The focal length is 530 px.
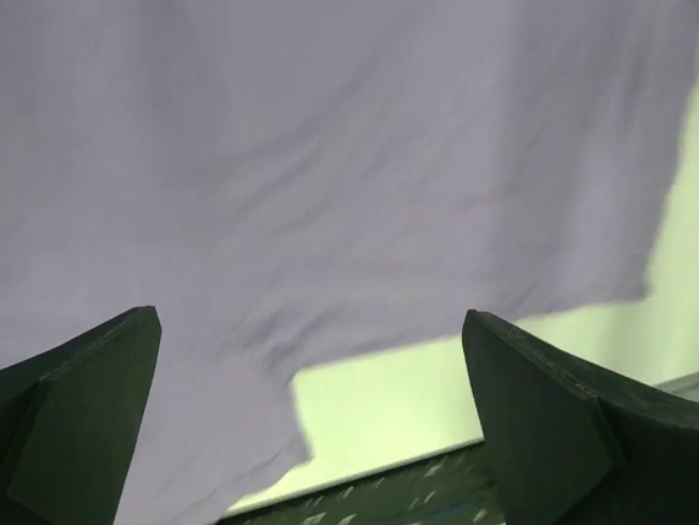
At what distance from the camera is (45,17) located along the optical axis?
0.249 metres

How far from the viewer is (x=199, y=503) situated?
375 millimetres

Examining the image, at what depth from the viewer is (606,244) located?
20.82 inches

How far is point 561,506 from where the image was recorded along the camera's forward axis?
0.307 ft

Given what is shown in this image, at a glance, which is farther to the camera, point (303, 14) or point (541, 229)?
point (541, 229)

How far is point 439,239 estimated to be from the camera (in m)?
0.418

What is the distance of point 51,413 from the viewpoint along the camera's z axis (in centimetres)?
8.7

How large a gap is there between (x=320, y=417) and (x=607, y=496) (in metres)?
0.346

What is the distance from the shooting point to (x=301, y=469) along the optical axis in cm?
41.3

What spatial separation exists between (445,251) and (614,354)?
290 mm

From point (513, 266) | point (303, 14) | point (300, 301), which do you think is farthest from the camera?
point (513, 266)

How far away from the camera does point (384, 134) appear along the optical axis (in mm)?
366

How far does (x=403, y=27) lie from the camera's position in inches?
13.79

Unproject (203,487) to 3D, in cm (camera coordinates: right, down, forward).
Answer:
(-10.5, 16.1, 37.2)

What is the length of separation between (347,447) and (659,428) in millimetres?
388

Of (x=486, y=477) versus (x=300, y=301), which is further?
(x=486, y=477)

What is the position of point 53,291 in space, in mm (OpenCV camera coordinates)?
(-166, 16, 286)

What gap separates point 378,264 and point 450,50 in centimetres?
16.1

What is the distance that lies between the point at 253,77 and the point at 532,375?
259 millimetres

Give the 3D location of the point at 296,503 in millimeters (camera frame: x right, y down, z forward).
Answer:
(-43, 192, 422)

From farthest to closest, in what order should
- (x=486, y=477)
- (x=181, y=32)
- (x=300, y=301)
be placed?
(x=486, y=477) > (x=300, y=301) > (x=181, y=32)

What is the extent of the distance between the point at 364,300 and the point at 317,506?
0.180 meters

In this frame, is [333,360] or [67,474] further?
[333,360]
